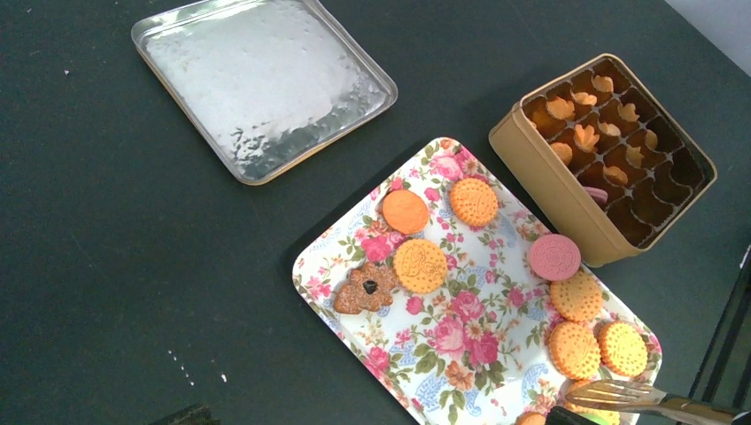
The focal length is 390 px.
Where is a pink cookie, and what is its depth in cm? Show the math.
Location: (553, 256)
Endpoints: (528, 257), (580, 257)
Size in pixels = 580 - 528 = 52 px
True size ~ 5.0 cm
Depth = focal length * true size / size in pixels = 390 * 5.0 / 52 = 37.5 cm
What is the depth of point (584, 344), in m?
0.34
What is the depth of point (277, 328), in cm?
28.8
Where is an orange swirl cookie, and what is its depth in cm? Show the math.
Location: (421, 266)
Endpoints: (408, 241), (433, 290)
Size in pixels = sqrt((433 - 408)**2 + (290 - 241)**2) = 55 px
True size ~ 4.6 cm
Depth = focal length * true size / size in pixels = 390 * 4.6 / 55 = 32.6 cm
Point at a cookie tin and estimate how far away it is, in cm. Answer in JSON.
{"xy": [272, 80], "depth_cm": 36.5}
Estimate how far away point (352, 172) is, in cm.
35.3
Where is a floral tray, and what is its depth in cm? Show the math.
Location: (449, 345)
Endpoints: (364, 198), (554, 404)
Size in pixels = sqrt((554 - 364)**2 + (404 - 198)**2) = 280 px
True size ~ 23.6 cm
Depth = focal length * true size / size in pixels = 390 * 23.6 / 280 = 32.9 cm
